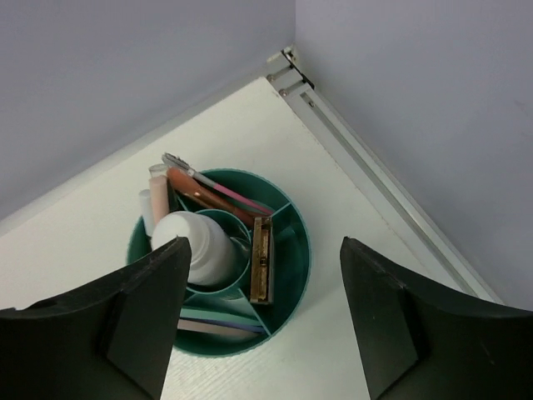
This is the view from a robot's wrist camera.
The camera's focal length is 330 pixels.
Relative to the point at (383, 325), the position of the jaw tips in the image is higher.
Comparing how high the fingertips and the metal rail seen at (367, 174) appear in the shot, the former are lower.
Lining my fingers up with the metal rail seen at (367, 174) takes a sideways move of 12.1 centimetres to the right.
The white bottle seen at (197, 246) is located 4.6 centimetres from the end effector's fingertips.
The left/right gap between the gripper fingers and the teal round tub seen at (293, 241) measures 2.6 centimetres to the right.
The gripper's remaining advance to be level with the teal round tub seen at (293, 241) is 8.0 centimetres.
